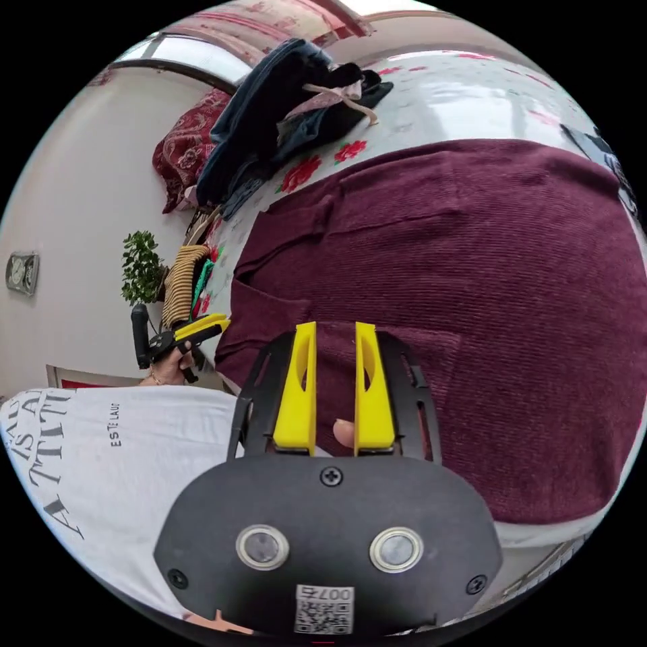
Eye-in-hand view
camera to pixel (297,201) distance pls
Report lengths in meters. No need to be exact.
0.36 m
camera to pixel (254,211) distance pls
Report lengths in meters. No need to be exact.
0.55 m
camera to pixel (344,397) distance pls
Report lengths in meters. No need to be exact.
0.22 m
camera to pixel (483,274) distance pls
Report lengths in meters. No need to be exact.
0.15 m
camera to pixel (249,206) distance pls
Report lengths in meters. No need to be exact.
0.59 m
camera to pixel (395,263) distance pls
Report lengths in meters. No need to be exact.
0.21 m
